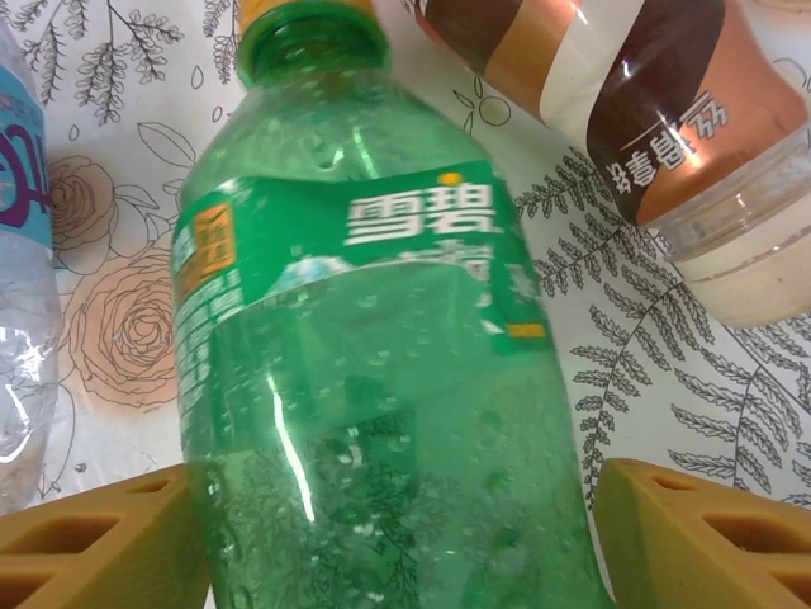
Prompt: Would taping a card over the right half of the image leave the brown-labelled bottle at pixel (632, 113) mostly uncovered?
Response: no

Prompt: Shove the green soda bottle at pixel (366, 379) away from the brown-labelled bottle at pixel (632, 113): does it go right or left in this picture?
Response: left

